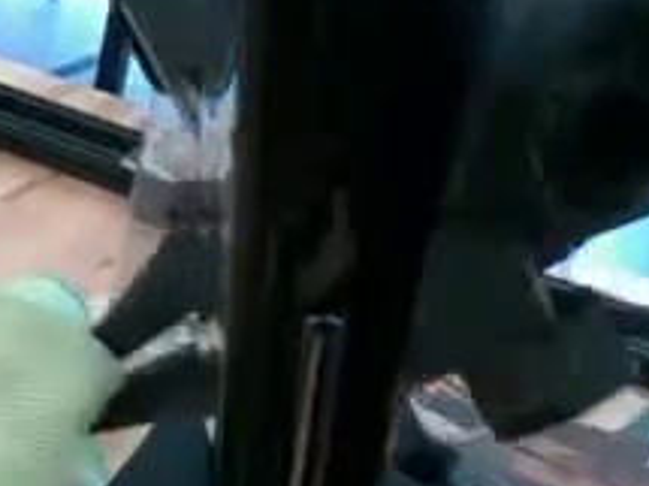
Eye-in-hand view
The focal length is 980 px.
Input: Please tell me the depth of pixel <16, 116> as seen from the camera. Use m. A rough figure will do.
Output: 0.71 metres.
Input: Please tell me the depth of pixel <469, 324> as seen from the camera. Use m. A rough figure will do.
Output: 0.20 metres.
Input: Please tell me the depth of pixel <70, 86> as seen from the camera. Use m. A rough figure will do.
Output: 0.80 metres.
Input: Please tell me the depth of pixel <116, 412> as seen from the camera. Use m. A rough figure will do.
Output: 0.24 metres.
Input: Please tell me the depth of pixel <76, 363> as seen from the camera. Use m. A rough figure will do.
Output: 0.23 metres.
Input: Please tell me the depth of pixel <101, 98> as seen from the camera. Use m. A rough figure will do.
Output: 0.79 metres.
